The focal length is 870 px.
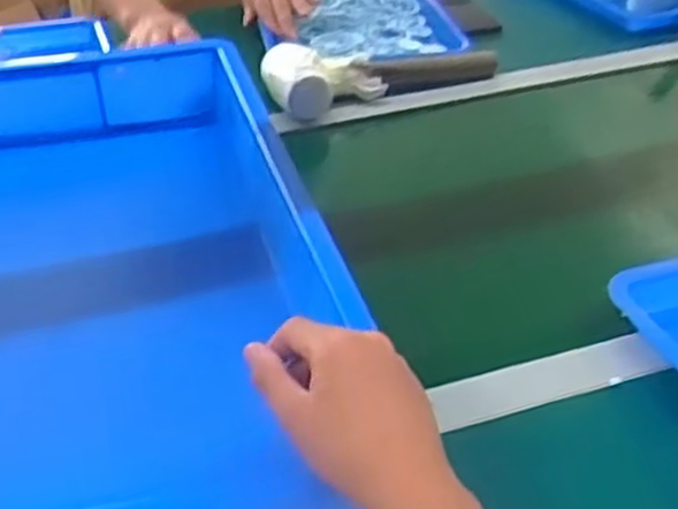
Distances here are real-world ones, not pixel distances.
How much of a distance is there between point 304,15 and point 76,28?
30.7 cm

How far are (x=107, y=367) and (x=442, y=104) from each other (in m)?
0.55

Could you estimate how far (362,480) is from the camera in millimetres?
447

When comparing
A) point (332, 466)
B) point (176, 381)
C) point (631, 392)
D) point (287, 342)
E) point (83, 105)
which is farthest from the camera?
point (83, 105)

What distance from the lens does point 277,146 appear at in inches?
30.71

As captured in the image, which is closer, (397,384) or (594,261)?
(397,384)

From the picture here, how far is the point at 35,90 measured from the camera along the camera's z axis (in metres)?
0.91

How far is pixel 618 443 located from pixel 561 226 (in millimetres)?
407

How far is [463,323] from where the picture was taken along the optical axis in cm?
108.4

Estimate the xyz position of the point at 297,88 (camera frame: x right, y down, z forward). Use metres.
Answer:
(-0.048, -0.184, 0.971)

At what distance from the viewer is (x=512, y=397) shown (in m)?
0.73

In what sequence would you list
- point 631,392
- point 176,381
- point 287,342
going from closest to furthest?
1. point 287,342
2. point 631,392
3. point 176,381

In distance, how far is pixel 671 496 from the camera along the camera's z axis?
0.68 metres

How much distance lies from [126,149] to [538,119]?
1.623 feet

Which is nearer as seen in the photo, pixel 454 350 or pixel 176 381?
pixel 176 381

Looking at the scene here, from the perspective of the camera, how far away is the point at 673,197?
3.308ft

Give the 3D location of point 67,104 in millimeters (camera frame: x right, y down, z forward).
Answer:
(-295, -163, 921)

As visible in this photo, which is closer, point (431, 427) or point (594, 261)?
point (431, 427)

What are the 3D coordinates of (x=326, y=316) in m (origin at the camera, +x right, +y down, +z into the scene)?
(-0.010, 0.044, 0.623)

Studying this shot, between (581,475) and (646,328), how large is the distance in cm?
12.8

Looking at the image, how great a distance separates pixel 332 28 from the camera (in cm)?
117.8

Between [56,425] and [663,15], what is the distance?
1014mm

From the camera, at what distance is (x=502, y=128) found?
3.634ft
